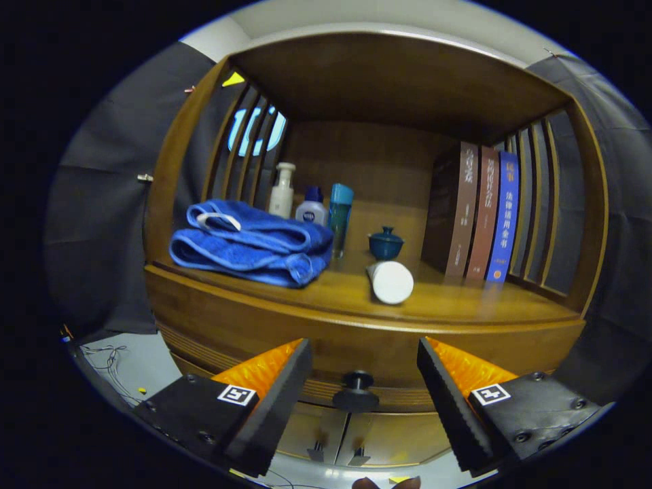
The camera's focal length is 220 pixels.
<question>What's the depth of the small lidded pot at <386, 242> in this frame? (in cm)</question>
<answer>38.1cm</answer>
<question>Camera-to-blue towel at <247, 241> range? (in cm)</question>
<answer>22.0cm</answer>
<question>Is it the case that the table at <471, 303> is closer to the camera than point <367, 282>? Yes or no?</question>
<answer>yes</answer>
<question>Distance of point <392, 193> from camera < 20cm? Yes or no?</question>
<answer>no</answer>
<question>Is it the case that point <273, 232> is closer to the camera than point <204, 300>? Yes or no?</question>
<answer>no</answer>
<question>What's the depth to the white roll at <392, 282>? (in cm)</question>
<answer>18.0cm</answer>
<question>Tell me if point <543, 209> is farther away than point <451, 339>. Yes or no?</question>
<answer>yes</answer>
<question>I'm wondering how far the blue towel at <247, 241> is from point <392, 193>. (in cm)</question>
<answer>36.7cm</answer>
